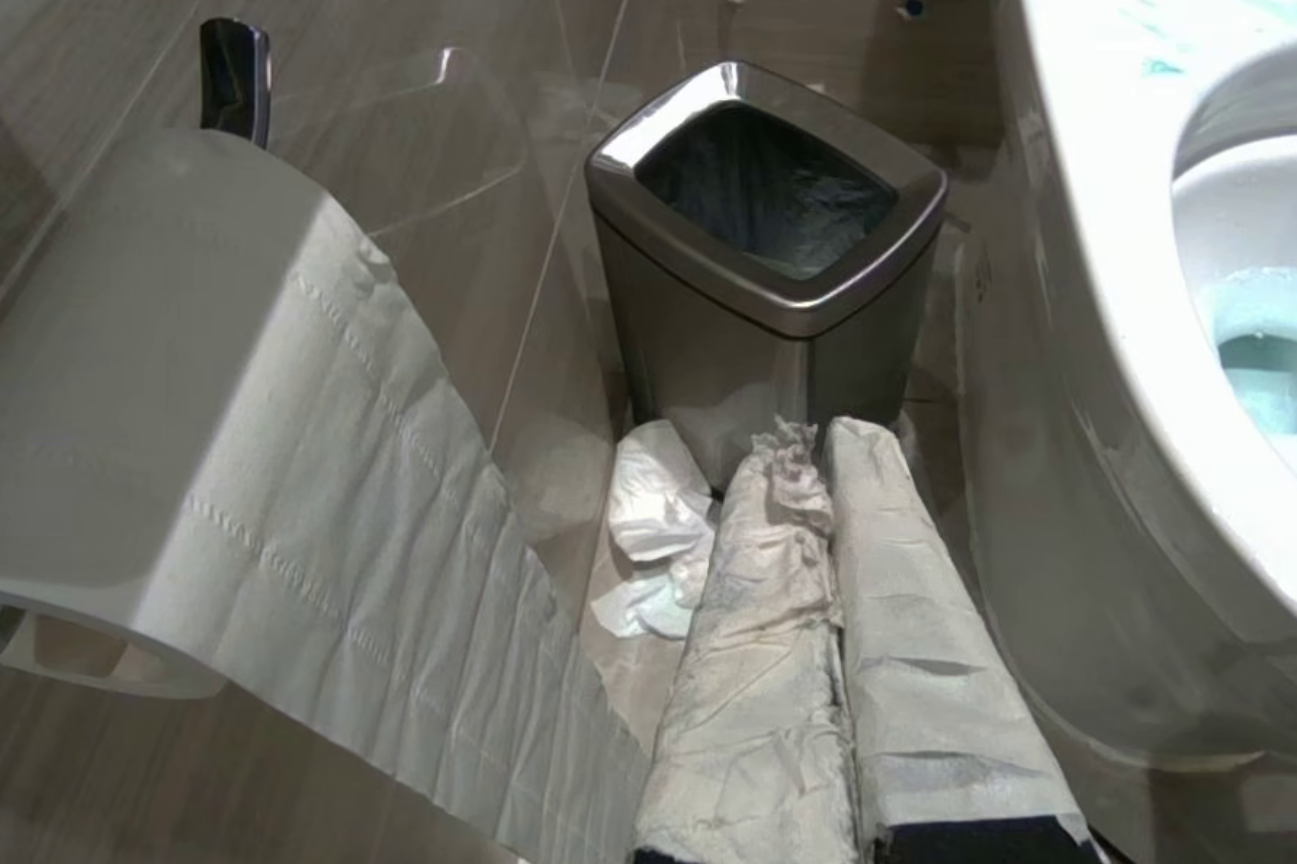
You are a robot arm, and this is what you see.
Do you know how wide the trash bin is (inches)?
10.0in

I'd like to know which is nearer the camera: the trash bin or the toilet-paper roll near (204, 481).
the toilet-paper roll

